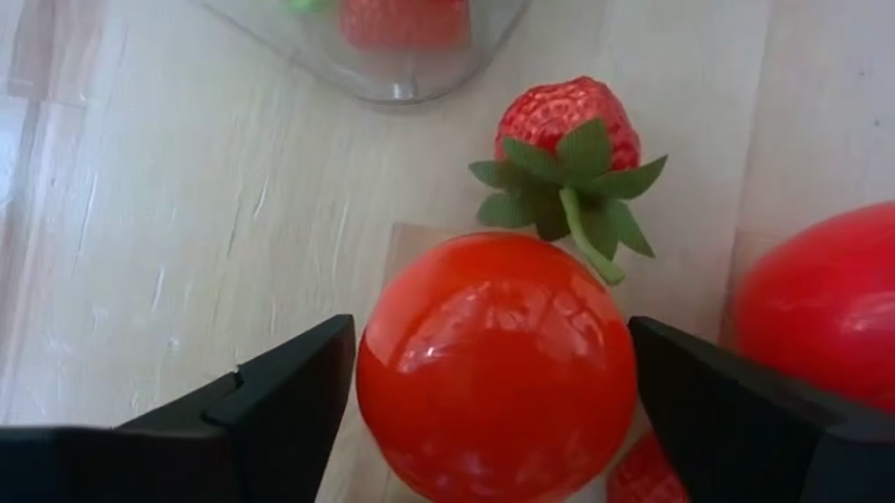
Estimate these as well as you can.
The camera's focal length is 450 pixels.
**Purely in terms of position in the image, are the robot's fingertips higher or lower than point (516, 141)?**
lower

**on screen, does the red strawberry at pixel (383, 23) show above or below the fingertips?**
above

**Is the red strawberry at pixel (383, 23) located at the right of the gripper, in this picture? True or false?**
false

